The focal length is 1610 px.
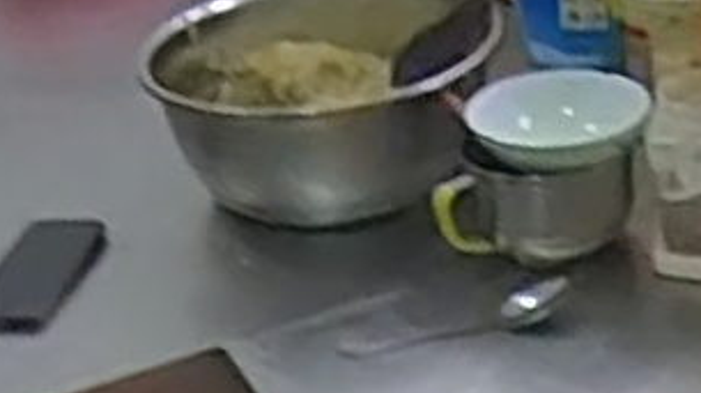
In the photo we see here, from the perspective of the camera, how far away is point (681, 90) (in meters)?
1.27

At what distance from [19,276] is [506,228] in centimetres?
43.1

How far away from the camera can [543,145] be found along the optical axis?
133.2cm

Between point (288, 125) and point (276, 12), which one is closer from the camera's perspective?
point (288, 125)

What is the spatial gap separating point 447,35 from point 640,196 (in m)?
0.31

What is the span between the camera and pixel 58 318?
4.565 feet

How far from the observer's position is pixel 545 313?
1258mm

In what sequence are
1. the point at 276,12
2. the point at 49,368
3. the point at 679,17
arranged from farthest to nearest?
the point at 276,12 > the point at 679,17 > the point at 49,368

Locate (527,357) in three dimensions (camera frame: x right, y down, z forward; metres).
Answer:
(0.138, 0.126, 1.250)

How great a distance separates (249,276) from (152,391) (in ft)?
0.57

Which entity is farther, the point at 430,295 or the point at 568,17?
the point at 568,17

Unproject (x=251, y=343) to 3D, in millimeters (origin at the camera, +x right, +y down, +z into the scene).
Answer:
(-78, 116, 1271)

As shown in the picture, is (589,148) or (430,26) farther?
(430,26)

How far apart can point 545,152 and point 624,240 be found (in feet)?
0.33

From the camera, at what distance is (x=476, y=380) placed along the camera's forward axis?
3.980ft

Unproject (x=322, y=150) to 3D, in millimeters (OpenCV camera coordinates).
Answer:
(-25, -41, 1460)

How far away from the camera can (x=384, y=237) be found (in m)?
1.50

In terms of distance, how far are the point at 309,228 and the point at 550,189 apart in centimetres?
26.3

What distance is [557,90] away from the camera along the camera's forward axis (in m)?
1.33

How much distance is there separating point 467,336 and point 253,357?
0.18m

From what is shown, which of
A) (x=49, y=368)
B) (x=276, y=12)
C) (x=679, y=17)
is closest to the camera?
(x=49, y=368)

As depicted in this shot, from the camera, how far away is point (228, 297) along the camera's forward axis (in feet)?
4.71

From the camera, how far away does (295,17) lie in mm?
1604
